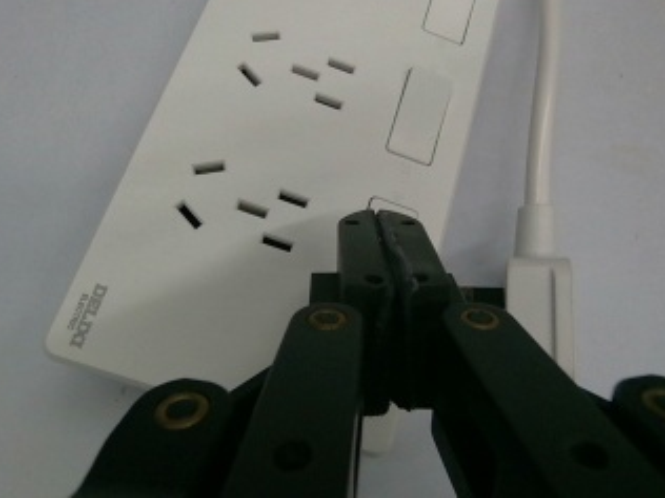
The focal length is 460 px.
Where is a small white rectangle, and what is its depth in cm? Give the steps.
Position in the image: (424, 99)
Endpoints: (399, 109), (440, 121)
Size in the image = sqrt((440 - 399)**2 + (121 - 109)**2) = 43 px
Physical size ~ 1.2 cm
Distance from the camera = focal length * physical size / size in the image = 460 * 1.2 / 43 = 12.8 cm
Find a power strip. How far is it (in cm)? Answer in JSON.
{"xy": [312, 118], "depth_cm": 12.8}
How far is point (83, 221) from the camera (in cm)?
13.4
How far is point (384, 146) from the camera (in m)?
0.129
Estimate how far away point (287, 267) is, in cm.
11.6
